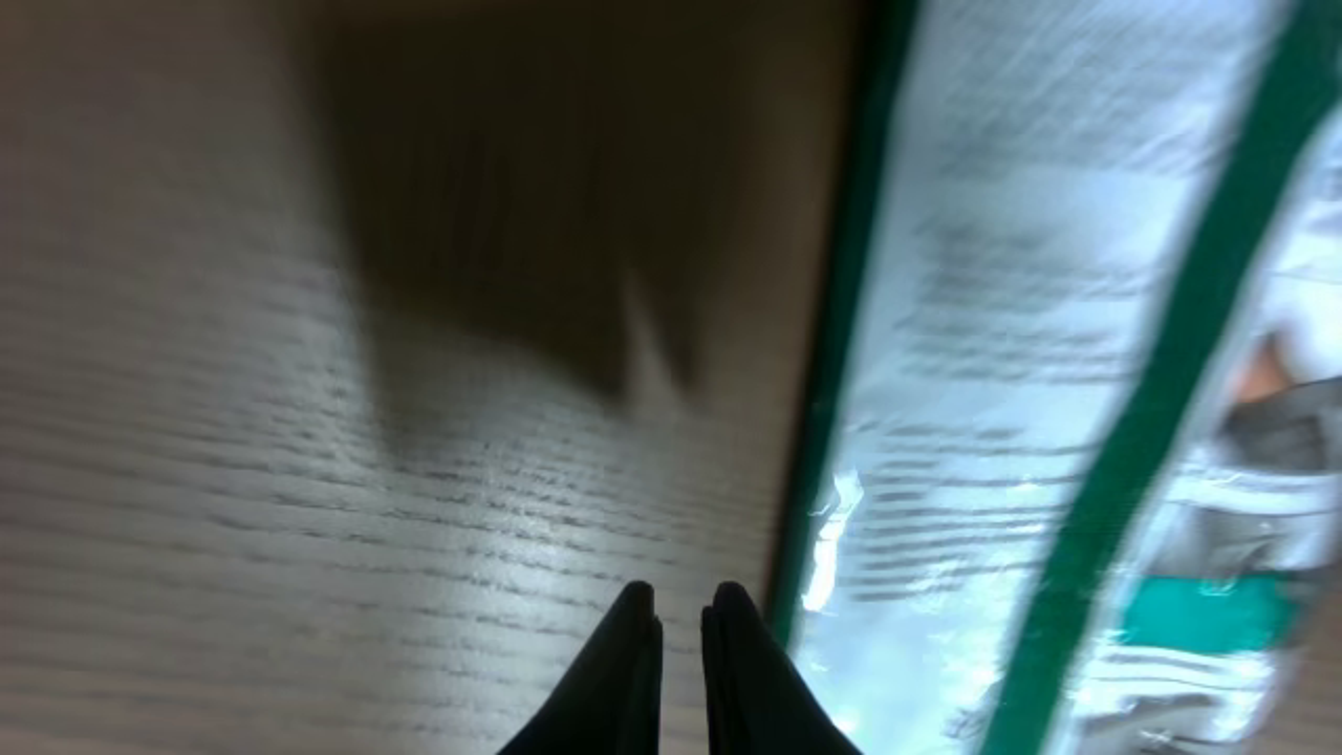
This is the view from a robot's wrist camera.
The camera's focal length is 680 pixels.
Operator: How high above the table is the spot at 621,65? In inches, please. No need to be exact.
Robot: 0 inches
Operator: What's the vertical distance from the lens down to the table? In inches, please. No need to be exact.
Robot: 4 inches
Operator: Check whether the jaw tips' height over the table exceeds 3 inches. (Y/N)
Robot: N
